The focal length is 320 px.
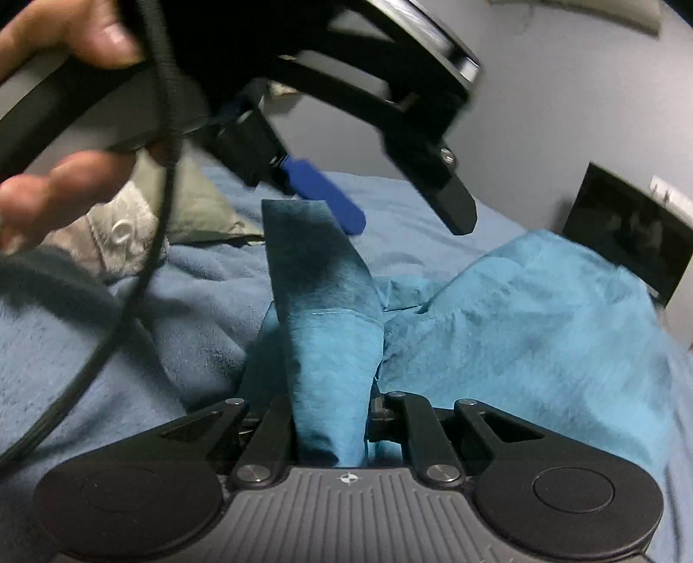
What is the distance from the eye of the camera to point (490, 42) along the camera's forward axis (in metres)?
1.570

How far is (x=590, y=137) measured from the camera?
1340 mm

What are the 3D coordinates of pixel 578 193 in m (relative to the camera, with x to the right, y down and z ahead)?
(1.323, -0.594, 1.410)

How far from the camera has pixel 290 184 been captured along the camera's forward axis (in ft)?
0.727

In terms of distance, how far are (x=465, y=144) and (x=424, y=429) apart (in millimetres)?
2360

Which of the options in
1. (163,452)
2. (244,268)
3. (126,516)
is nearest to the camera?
(126,516)

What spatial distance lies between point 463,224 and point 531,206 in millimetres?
2043

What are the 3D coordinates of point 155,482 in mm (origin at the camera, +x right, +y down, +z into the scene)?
(-37, 36, 46)

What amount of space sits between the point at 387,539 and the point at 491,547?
0.055 ft

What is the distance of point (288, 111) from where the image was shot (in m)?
1.512

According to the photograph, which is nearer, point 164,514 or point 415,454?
point 164,514

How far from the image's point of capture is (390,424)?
3.55 inches

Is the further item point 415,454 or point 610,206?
point 610,206

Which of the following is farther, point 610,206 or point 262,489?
point 610,206

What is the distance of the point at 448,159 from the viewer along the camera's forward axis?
0.131 meters

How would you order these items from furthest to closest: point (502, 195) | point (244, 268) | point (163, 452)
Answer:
point (502, 195)
point (244, 268)
point (163, 452)

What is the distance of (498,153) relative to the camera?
6.012ft

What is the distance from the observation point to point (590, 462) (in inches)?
1.87

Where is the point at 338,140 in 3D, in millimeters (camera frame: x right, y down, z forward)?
(-55, -941, 1765)

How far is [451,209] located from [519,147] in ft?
6.952

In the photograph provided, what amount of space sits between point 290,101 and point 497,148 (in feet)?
4.480

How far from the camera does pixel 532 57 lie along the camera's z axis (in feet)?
4.643

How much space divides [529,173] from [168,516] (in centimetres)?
222.9
